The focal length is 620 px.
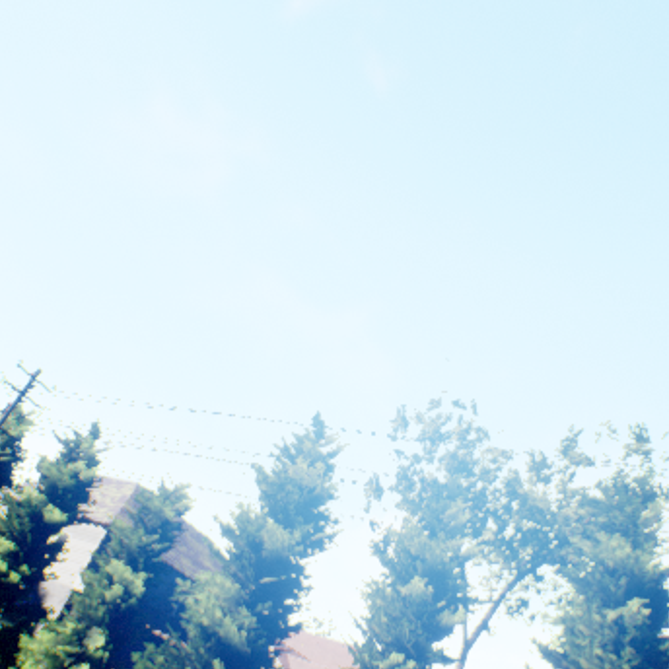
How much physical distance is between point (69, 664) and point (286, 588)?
7.77 metres

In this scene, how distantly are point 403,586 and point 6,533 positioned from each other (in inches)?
665

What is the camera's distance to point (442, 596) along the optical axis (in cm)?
1709

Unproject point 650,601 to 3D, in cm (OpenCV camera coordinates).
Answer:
(818, 698, 1479)

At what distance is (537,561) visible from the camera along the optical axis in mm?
35969

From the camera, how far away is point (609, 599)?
15.2 m

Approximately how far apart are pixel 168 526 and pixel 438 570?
1069 cm

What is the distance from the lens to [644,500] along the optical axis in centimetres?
1690

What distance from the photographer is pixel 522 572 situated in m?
35.8

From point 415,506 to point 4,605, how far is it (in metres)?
17.1

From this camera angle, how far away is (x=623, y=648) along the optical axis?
45.9ft

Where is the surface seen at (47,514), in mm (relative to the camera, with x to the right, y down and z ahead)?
(-11114, 7300, 24500)

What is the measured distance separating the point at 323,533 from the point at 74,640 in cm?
870

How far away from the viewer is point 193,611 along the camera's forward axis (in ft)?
60.4

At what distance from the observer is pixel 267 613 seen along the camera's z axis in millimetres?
19063

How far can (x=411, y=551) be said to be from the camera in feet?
58.5

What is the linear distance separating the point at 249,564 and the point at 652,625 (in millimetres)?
12195

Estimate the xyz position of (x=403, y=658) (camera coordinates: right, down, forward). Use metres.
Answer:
(1.97, 9.15, 16.30)
